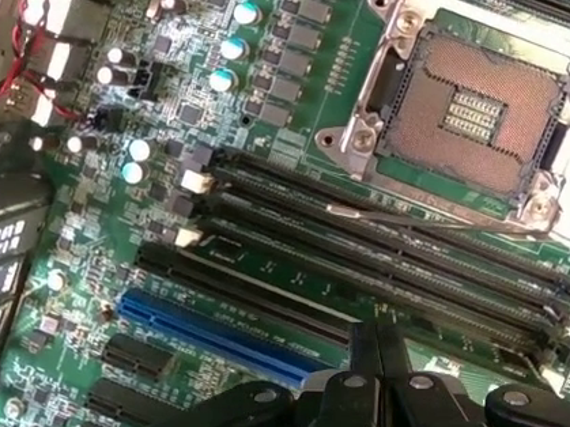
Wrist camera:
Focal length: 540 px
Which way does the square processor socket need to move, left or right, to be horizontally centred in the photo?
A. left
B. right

A

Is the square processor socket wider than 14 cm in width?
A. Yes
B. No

B

